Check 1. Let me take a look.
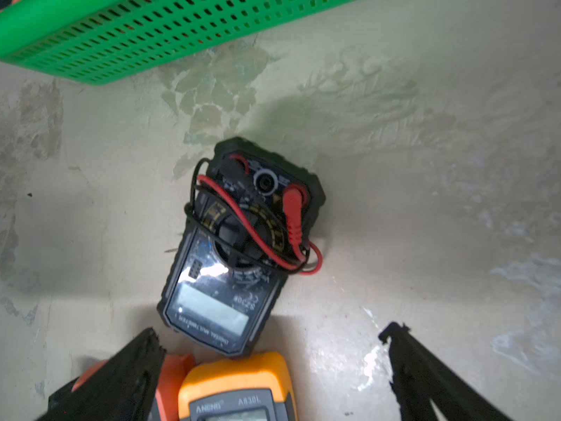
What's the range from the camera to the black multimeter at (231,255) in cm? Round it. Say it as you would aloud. Thirteen centimetres
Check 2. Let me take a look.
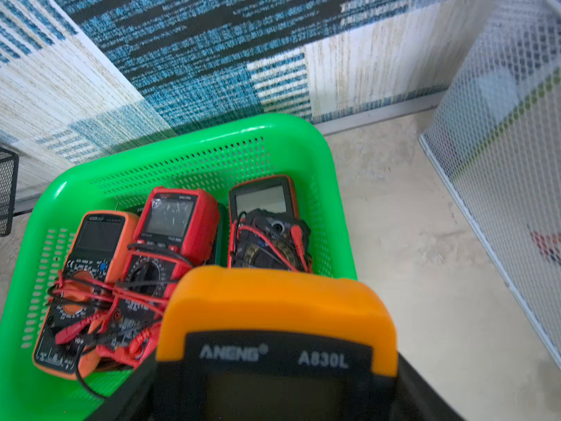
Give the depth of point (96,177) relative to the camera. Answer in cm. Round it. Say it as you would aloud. Thirty centimetres
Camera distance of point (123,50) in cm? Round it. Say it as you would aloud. Twenty-five centimetres
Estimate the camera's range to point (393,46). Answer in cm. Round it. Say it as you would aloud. Twenty-nine centimetres
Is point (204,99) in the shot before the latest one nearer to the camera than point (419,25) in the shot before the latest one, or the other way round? Point (419,25) in the shot before the latest one
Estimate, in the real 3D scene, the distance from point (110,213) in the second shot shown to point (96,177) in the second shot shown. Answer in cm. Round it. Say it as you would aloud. Five centimetres
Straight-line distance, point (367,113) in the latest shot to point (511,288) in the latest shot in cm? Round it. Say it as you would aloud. Twenty-six centimetres
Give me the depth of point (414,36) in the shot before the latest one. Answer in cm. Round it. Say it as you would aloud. Fifteen centimetres
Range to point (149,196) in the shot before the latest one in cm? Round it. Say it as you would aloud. Twenty-one centimetres
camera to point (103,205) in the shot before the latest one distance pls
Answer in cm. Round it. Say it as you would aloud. Twenty-two centimetres
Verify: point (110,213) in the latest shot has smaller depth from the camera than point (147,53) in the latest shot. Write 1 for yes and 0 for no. 0
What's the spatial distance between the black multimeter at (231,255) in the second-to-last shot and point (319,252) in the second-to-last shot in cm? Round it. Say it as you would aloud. Six centimetres
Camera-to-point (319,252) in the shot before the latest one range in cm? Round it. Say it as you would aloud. Fifteen centimetres
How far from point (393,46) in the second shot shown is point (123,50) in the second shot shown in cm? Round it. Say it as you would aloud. Thirty-one centimetres
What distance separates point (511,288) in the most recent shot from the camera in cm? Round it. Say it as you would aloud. Twenty-five centimetres
